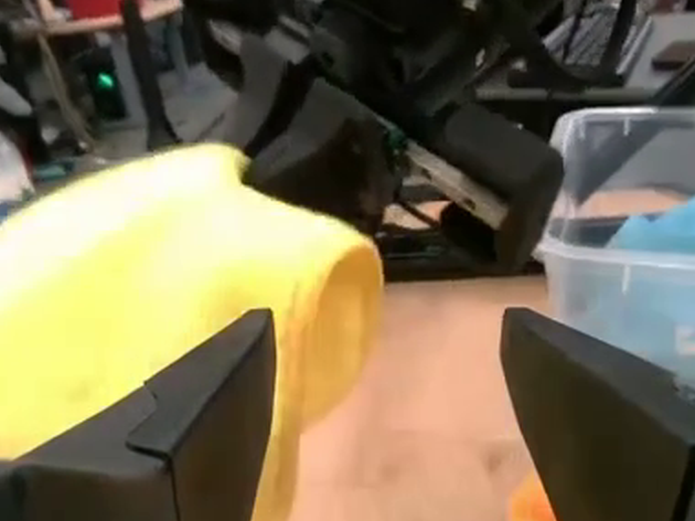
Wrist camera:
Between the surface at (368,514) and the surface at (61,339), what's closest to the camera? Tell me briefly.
The surface at (61,339), by the look of it.
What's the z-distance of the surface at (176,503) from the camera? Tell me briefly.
Looks like 6.1 cm.
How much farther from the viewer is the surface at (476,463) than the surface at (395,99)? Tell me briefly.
Around 15.4 cm, I think.
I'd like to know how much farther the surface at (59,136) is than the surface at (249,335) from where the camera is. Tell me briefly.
Roughly 389.0 cm.
